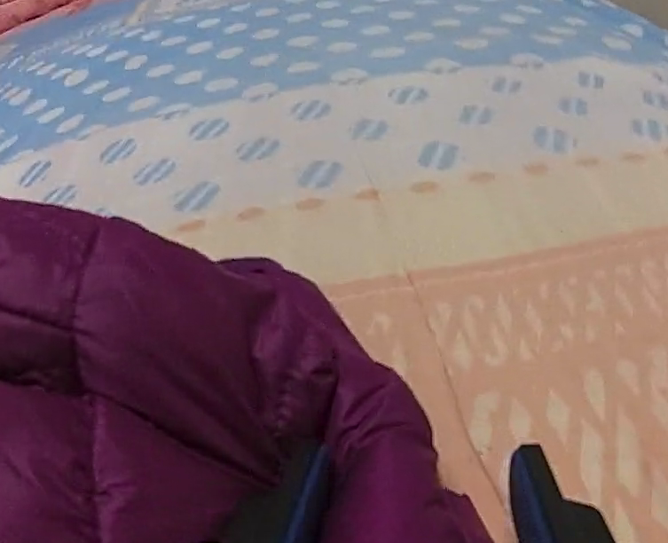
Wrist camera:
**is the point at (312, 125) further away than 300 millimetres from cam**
yep

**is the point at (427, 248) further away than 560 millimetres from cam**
nope

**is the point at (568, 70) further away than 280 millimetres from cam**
yep

